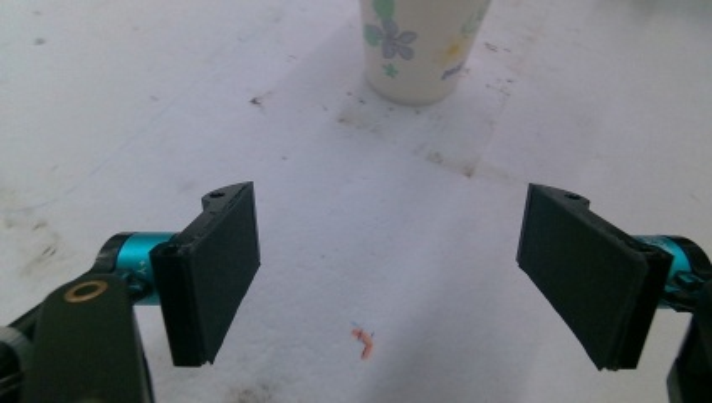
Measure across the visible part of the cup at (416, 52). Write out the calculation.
True span ≈ 5.0 cm
Opposite edges: (365, 52), (467, 52)
Span in pixels = 467 − 365 = 102 px
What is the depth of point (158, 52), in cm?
22.3
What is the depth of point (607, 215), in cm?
16.3
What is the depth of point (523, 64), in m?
0.21
